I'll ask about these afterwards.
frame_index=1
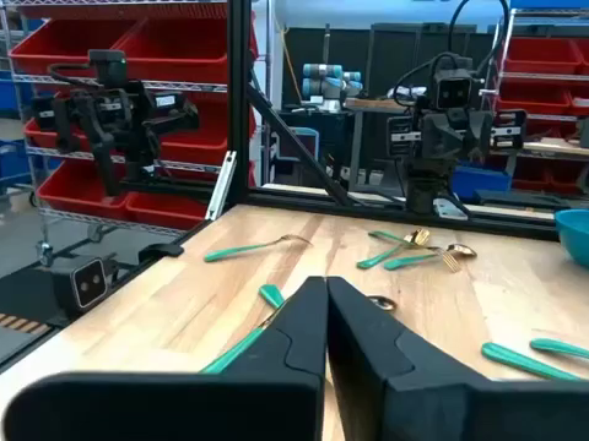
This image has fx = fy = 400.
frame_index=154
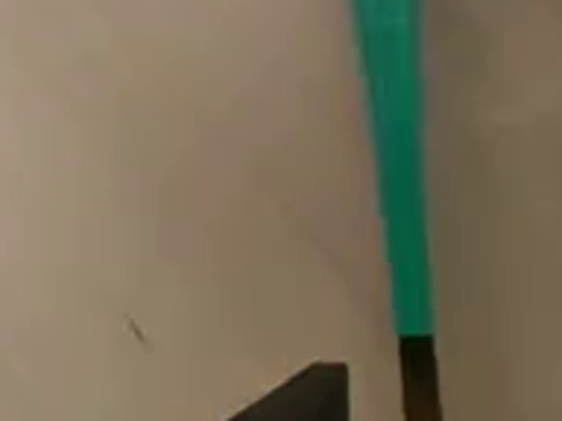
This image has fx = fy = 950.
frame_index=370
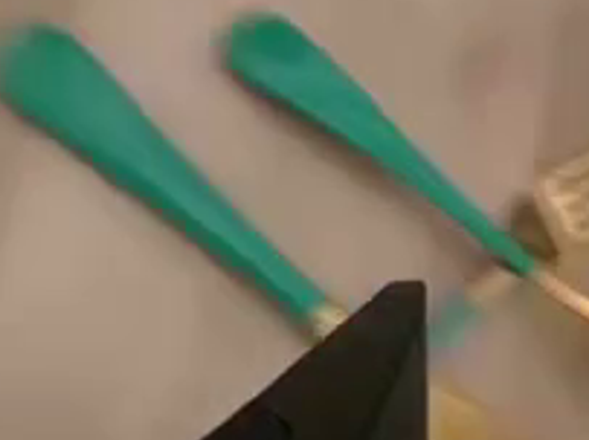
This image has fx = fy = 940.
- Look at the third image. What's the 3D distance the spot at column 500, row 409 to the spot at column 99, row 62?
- Estimated: 5.7 inches.
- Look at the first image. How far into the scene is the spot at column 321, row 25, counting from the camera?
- Its depth is about 149.4 inches.
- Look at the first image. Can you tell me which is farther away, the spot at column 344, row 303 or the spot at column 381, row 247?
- I'd go with the spot at column 381, row 247.
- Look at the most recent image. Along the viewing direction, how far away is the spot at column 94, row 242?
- Looks like 9.3 inches.
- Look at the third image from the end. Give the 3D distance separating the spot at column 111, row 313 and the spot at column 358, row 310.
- 15.6 inches or so.
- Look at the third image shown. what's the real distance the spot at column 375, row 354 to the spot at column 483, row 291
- ~7.8 inches
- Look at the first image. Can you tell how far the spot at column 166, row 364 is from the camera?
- About 13.4 inches.
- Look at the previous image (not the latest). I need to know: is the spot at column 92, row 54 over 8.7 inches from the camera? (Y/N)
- N
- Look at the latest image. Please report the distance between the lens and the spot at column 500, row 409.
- Looks like 10.7 inches.
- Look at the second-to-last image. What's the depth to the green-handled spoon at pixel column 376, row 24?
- The camera is 4.7 inches from the green-handled spoon at pixel column 376, row 24.
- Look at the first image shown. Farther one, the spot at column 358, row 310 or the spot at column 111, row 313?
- The spot at column 111, row 313 is further.
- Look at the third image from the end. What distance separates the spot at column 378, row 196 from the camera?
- The depth is 34.0 inches.
